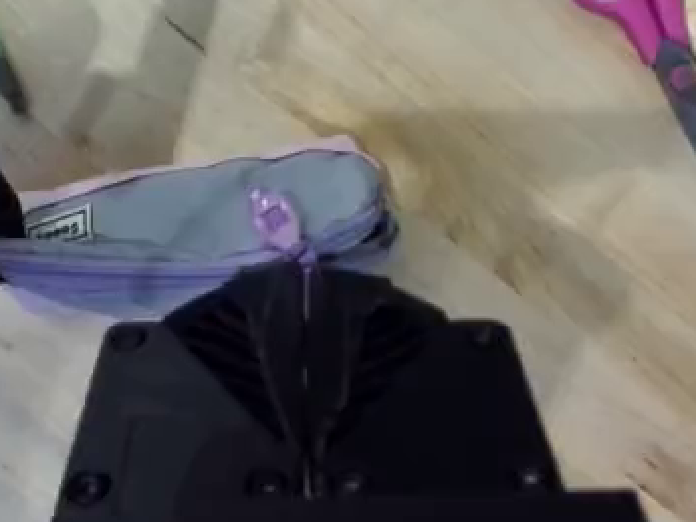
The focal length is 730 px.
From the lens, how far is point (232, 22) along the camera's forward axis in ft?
1.296

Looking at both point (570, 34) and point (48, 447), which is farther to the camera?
point (48, 447)

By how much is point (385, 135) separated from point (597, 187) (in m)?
0.122

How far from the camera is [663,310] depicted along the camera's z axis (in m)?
0.427

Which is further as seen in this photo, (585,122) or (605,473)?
(605,473)

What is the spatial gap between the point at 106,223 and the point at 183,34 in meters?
0.119

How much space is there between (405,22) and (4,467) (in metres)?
0.355

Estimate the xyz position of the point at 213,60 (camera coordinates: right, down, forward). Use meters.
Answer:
(-0.076, -0.112, 0.398)

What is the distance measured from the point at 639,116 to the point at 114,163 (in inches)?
11.63

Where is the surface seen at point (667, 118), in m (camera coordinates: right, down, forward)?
(0.175, -0.079, 0.408)

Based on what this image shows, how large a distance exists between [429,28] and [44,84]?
21.9cm

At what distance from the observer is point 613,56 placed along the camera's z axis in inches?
15.83

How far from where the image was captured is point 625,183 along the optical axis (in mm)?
414

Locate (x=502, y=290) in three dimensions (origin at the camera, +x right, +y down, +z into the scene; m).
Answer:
(0.088, 0.017, 0.423)

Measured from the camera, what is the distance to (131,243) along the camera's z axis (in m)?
0.332

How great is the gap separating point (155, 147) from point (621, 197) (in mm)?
264

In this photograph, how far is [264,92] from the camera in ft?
1.317

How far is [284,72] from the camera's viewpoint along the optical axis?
0.400 meters

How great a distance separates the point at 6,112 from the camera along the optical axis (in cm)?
40.1

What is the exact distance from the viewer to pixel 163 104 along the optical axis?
0.402m
